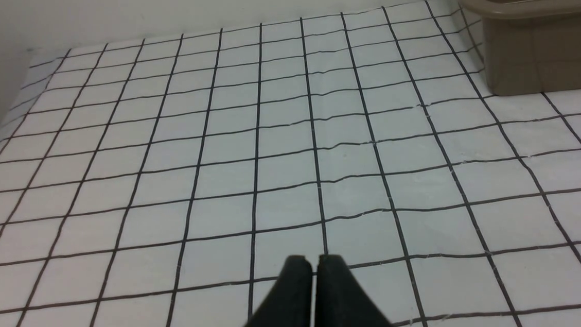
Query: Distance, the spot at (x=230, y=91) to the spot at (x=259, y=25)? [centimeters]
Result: around 13.7 centimeters
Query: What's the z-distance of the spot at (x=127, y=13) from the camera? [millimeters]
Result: around 557 millimeters
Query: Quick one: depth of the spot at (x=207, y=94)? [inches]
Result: around 17.9 inches
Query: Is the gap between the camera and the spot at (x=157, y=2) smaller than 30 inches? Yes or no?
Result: yes
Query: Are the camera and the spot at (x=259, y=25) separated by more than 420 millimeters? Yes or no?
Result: yes
